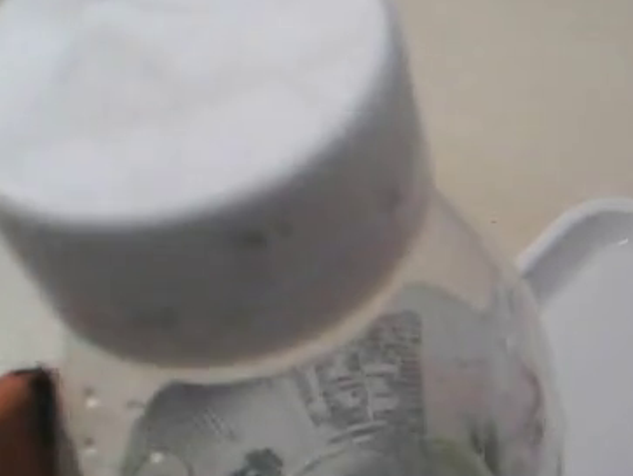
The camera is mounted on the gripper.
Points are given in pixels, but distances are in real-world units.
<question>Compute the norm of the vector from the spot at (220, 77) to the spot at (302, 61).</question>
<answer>0.007m</answer>
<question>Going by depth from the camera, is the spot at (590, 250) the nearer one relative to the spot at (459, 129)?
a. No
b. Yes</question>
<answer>b</answer>
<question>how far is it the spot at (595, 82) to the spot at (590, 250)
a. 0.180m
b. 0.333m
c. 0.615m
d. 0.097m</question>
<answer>d</answer>
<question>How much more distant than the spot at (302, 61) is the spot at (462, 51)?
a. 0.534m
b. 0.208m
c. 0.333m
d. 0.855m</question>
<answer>c</answer>
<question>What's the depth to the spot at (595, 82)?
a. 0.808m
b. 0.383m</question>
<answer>b</answer>
